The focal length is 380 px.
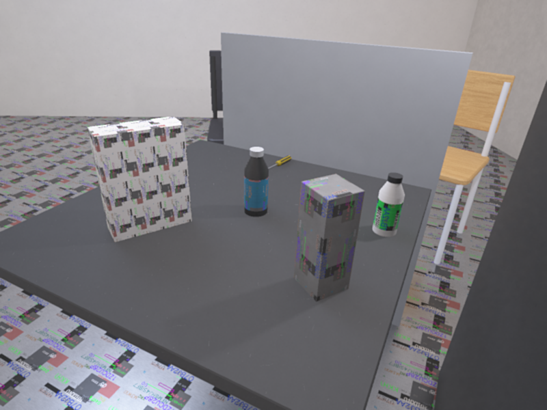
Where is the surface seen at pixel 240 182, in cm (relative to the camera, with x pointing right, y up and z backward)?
(-9.1, 6.3, -104.4)

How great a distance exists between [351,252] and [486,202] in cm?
223.8

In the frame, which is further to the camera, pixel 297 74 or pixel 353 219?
pixel 297 74

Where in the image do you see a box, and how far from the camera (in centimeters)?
(142,175), 74.3 centimeters

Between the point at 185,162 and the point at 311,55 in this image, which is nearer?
the point at 185,162

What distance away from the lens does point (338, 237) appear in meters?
0.595

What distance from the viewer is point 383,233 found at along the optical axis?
2.703ft

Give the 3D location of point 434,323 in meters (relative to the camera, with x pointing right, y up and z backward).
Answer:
(0.645, -0.475, -1.519)

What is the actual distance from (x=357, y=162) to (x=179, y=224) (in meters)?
0.695

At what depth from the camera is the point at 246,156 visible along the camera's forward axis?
121.1 centimetres

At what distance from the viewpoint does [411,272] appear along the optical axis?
1.371 metres

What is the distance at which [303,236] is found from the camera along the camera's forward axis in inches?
24.72

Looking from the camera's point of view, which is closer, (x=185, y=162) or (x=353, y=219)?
(x=353, y=219)

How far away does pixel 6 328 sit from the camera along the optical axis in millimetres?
1421

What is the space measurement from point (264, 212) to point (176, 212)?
20.2cm

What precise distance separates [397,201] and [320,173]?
36.3cm

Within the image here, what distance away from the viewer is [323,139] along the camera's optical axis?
4.299 feet

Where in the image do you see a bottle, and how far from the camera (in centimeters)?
(256, 184), 84.0 centimeters

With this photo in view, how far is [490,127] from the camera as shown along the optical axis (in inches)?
72.81
